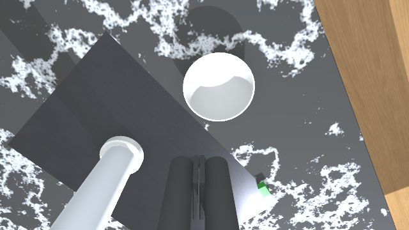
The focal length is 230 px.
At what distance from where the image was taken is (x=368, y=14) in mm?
984

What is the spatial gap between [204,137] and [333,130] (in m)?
0.27

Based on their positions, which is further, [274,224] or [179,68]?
[274,224]

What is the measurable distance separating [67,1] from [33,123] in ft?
0.86

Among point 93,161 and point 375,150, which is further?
point 375,150

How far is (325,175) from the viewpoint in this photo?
0.52 meters

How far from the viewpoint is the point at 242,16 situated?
384mm

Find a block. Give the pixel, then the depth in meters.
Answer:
(263,189), 0.516 meters

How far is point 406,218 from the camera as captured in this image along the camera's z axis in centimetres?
147.0

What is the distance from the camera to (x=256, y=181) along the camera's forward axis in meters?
0.53

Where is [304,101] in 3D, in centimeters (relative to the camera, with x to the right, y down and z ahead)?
(19.5, -2.6, 44.5)

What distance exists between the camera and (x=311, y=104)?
44.7cm

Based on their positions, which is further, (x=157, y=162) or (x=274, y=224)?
(x=274, y=224)

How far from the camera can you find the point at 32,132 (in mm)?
483

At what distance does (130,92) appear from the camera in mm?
442

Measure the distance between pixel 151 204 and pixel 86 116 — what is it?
0.27 metres

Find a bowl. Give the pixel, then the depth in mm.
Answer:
[219,86], 431 mm

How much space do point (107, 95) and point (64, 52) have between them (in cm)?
10.3

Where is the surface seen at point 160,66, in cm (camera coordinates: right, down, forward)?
(-8.2, -9.1, 42.1)
